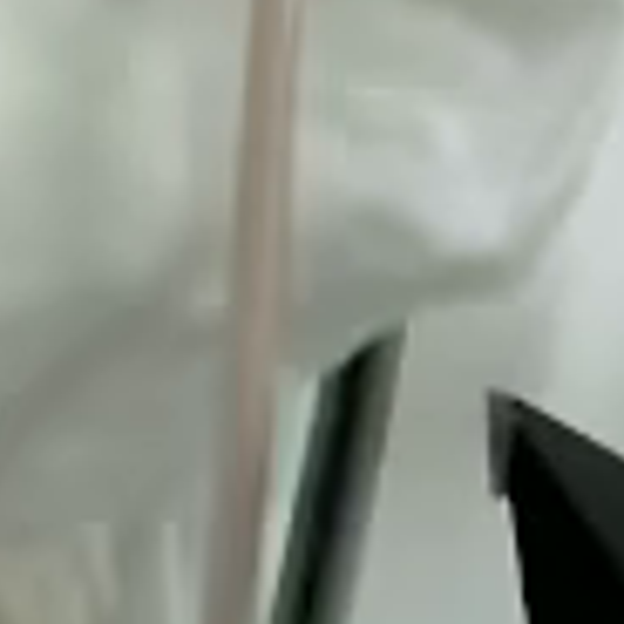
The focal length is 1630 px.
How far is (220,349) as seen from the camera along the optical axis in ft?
0.923

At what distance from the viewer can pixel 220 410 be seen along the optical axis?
281 millimetres

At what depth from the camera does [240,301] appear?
0.929 feet

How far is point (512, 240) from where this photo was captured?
1.000 ft

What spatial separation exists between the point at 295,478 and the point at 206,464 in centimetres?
1.7

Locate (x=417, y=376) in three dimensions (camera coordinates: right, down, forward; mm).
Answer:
(19, 12, 298)

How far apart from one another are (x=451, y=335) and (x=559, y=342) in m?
0.023

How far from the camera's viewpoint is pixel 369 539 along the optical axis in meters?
0.291

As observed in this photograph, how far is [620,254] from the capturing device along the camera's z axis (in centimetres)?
31.7

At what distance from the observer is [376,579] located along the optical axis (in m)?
0.291

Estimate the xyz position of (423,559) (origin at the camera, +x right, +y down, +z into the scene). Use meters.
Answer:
(0.020, 0.044, 0.294)

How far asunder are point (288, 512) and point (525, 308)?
2.38 inches

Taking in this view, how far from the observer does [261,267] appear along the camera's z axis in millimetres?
285

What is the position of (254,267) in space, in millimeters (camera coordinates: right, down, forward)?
(-10, -8, 284)

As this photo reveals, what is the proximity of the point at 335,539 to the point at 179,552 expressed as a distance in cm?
3.0

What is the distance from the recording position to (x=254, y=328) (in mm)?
284

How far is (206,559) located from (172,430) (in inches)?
0.88

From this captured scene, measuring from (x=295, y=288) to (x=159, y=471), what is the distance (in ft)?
0.135
